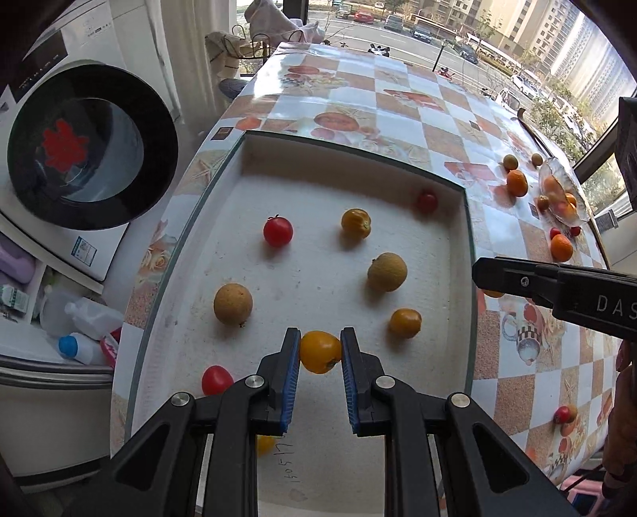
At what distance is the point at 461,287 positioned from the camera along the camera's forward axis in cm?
17.2

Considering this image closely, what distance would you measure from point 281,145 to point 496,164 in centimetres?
30.8

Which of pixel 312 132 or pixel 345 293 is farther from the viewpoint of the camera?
pixel 312 132

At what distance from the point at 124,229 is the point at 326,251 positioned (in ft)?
3.037

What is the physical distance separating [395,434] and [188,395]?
67 millimetres

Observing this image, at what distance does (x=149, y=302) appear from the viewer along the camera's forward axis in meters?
0.161

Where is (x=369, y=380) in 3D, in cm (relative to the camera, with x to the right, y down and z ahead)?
(1.8, 4.0, 8.4)

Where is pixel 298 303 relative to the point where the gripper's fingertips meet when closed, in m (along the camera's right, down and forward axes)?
(-0.015, -0.013, 0.038)

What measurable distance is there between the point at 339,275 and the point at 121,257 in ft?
3.057

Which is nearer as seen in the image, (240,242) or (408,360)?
(408,360)

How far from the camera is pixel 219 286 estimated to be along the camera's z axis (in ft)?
0.550

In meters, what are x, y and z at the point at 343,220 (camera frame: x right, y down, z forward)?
(0.017, -0.039, 0.179)

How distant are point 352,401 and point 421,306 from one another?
0.404 ft

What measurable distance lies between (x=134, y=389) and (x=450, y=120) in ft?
1.589

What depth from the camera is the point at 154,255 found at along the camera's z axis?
0.575ft

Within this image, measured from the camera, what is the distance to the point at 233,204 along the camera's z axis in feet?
0.640

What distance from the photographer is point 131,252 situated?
71.4 centimetres

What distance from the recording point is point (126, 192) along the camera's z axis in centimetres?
46.1

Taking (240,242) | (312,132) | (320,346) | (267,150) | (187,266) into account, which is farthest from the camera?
(312,132)

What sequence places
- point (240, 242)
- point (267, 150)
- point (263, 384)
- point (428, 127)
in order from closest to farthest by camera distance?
point (263, 384)
point (240, 242)
point (267, 150)
point (428, 127)

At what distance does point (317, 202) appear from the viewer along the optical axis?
20.2 cm

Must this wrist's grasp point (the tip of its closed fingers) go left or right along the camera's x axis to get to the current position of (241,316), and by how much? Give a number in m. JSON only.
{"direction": "left", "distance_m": 0.049}

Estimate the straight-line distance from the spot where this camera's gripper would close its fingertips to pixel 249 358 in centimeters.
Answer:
5.6

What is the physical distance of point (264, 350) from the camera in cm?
15.4

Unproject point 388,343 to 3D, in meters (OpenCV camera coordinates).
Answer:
(0.048, 0.051, 0.164)

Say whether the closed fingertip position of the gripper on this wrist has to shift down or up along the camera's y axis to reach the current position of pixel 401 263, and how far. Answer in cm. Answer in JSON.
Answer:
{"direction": "up", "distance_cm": 4.0}

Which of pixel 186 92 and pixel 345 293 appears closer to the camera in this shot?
pixel 345 293
